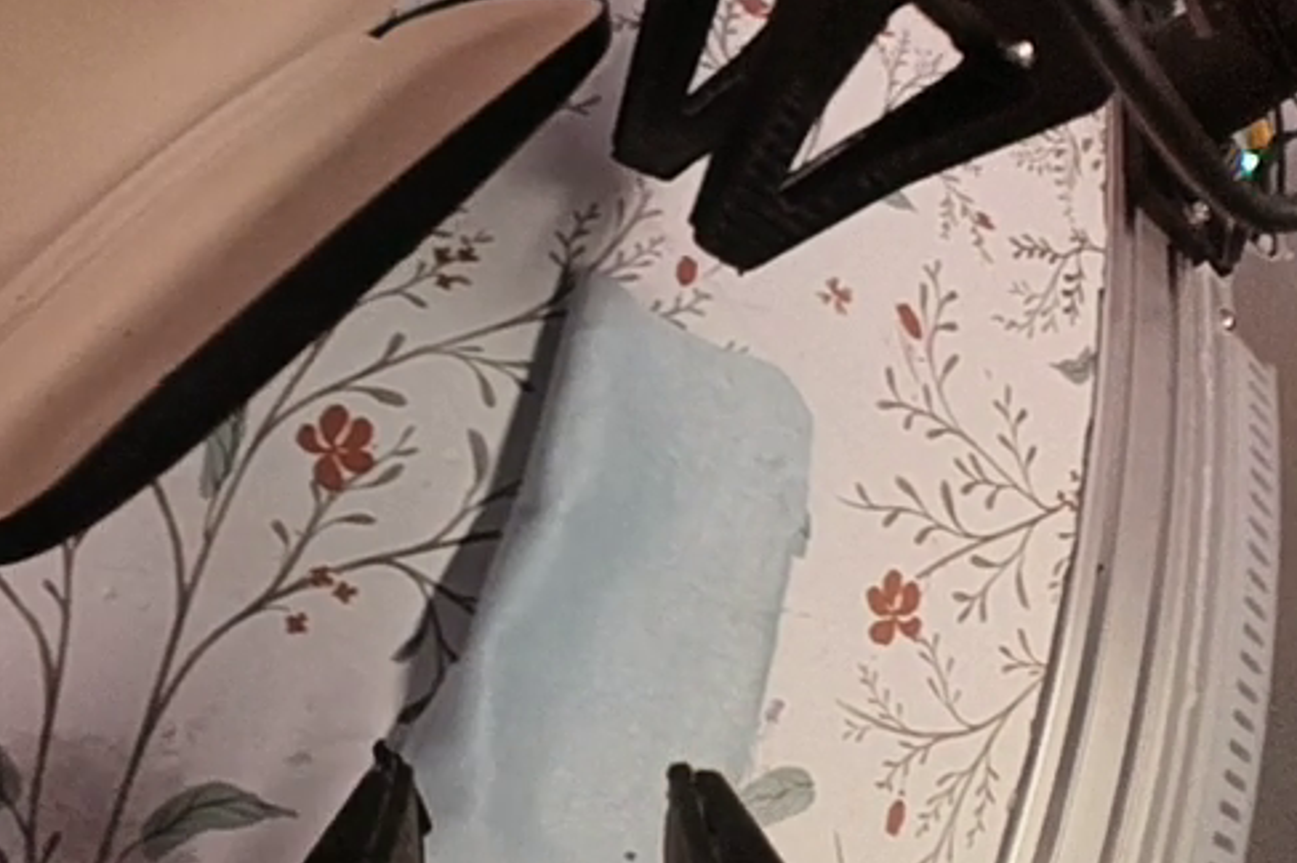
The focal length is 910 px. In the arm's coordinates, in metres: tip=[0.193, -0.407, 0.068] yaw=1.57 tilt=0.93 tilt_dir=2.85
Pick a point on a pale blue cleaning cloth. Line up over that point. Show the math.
Pale blue cleaning cloth: pixel (616, 661)
Going straight down, the gripper lands at: (415, 780)
Error right in the picture ~ 0.039 m
Error up in the picture ~ 0.023 m
Picture right, in the arm's axes = (cos(yaw), sin(yaw)) = (cos(1.57), sin(1.57)) = (0.001, 1.000)
Picture up, in the arm's axes = (-sin(yaw), cos(yaw)) = (-1.000, 0.001)
Move = error right * picture right + error up * picture up = 0.039 * (0.001, 1.000) + 0.023 * (-1.000, 0.001) = (-0.023, 0.039) m
New position = tip + move = (0.193, -0.407) + (-0.023, 0.039) = (0.170, -0.368) m
Distance to move = sqrt((-0.023)**2 + 0.039**2) = 0.045 m
Lined up already (within 0.02 m)? 0.045 >= 0.02, so no
